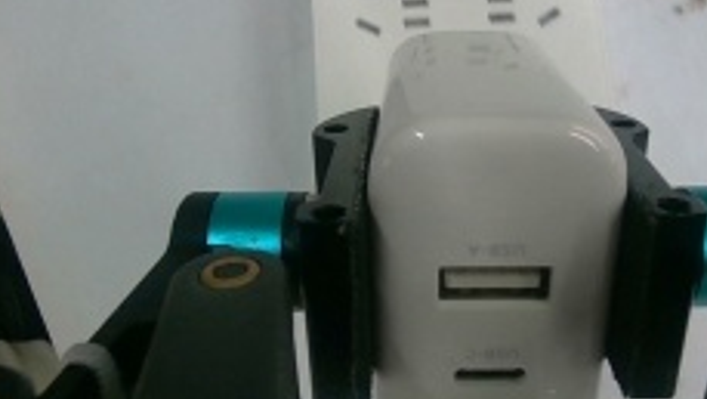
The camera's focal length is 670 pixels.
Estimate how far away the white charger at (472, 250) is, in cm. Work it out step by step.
Actual span: about 3.2 cm
Edges: (378, 250), (612, 250)
Span in pixels = 612 - 378 = 234 px
Distance from the camera = focal length * actual span / span in pixels = 670 * 3.2 / 234 = 9.2 cm
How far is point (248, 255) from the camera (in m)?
0.08
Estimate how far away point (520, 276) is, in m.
0.09
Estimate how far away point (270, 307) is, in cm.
7.0
